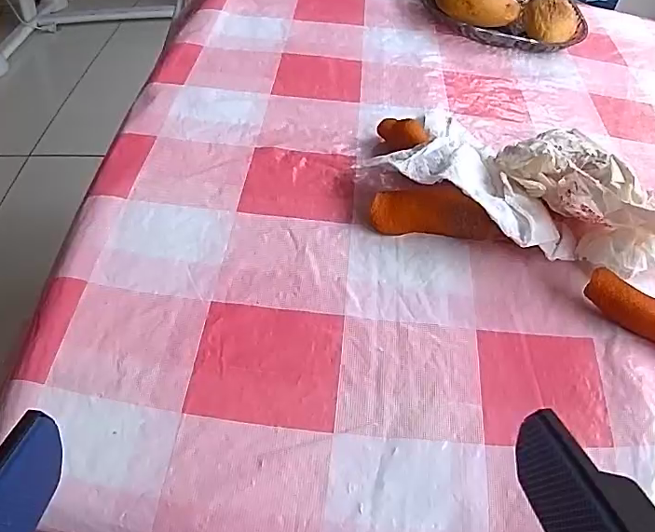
The spot at pixel (321,198) lies at roughly 265 mm from the camera.
The nearer to the camera, of the spot at pixel (576,498) and the spot at pixel (313,343), is the spot at pixel (576,498).
Looking at the spot at pixel (134,531) and the spot at pixel (94,408), the camera sits closer to the spot at pixel (134,531).
In camera coordinates, the spot at pixel (259,81) has a depth of 332 mm.
The spot at pixel (45,33) appears at a camera distance of 1247 mm.
The Euclidean distance from the spot at pixel (313,343) to the spot at pixel (45,33) measures 1397 mm.
The distance from the spot at pixel (321,198) to the spot at pixel (94,408) is 138 mm.
